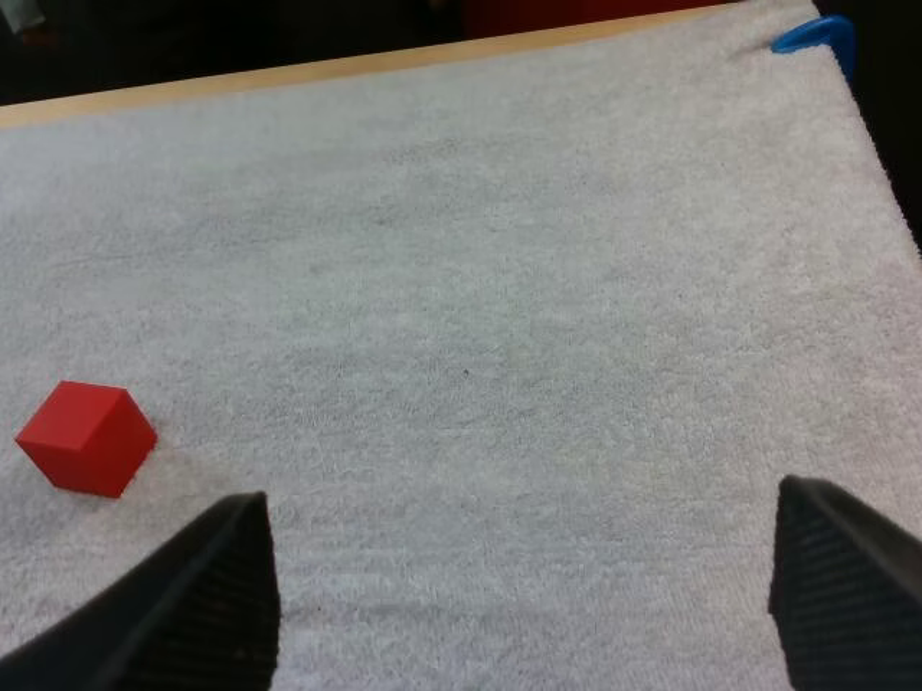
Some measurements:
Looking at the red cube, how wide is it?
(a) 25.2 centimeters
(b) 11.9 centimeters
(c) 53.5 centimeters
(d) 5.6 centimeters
(d) 5.6 centimeters
